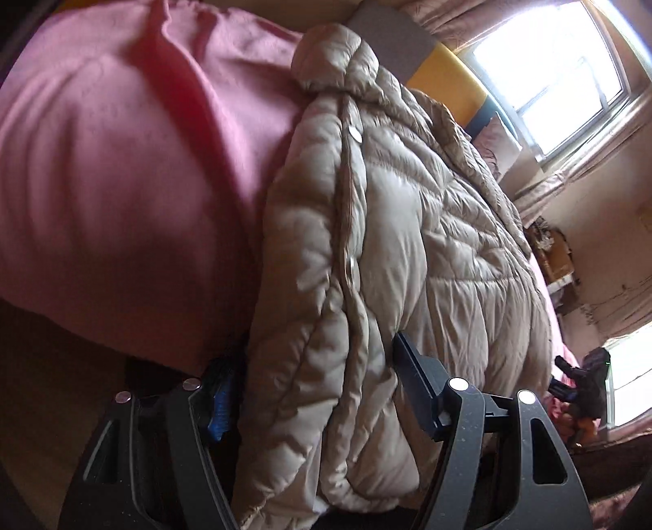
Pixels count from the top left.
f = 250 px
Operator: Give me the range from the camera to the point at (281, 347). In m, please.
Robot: About 0.082 metres
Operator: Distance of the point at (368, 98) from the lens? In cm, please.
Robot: About 19.2 centimetres
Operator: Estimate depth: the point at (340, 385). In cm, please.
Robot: About 8.1 centimetres
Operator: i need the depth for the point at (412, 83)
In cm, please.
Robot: About 84.1 centimetres
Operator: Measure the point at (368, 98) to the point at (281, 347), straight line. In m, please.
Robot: About 0.223 metres
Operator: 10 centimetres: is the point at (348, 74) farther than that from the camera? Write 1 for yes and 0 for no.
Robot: 1
